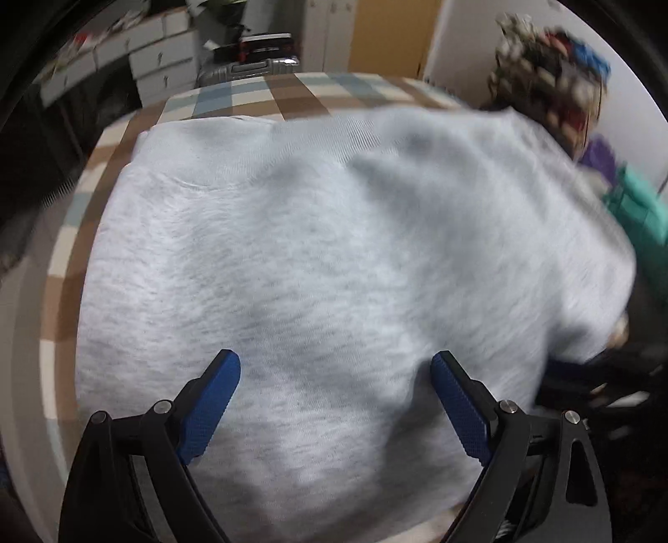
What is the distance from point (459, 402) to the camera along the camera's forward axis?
84mm

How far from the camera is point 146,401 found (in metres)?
0.089

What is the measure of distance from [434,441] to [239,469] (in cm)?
9.2

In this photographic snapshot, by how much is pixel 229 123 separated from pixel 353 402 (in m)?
0.219

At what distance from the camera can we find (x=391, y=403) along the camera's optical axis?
10.8cm

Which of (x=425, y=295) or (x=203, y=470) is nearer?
(x=203, y=470)

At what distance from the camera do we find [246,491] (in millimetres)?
82

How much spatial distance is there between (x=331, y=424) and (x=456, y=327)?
8.0 cm

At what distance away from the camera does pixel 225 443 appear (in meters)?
0.092

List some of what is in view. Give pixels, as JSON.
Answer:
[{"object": "checked tabletop", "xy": [292, 96]}, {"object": "grey sweatshirt", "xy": [334, 251]}]

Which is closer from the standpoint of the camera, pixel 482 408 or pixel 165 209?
pixel 482 408

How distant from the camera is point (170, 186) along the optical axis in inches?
5.96

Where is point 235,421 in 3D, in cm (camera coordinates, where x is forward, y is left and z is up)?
(9.8, 4.4, -6.2)

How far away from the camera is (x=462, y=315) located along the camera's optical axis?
0.412 feet

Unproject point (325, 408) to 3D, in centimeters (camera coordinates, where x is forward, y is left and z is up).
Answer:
(10.7, 0.4, -5.6)

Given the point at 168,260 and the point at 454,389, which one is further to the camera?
the point at 168,260

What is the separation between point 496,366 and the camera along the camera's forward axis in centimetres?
11.8
